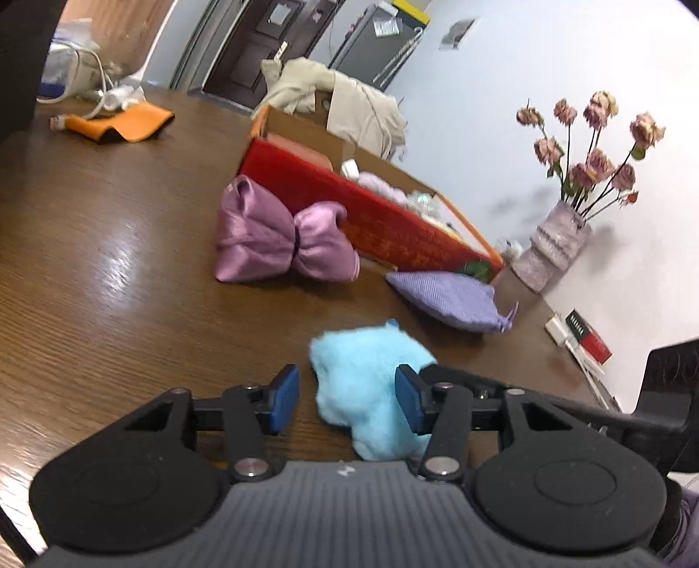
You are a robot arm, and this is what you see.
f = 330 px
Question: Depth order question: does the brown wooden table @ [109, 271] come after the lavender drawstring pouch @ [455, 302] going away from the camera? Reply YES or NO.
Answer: NO

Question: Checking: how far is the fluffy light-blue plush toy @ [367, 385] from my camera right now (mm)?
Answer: around 157 mm

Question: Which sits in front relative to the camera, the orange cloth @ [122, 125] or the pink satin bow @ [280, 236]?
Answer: the pink satin bow

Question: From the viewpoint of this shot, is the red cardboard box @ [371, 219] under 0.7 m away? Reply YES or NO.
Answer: YES

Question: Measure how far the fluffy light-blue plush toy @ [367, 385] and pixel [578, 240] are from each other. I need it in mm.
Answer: around 785 mm

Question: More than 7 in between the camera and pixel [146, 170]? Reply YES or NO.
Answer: YES

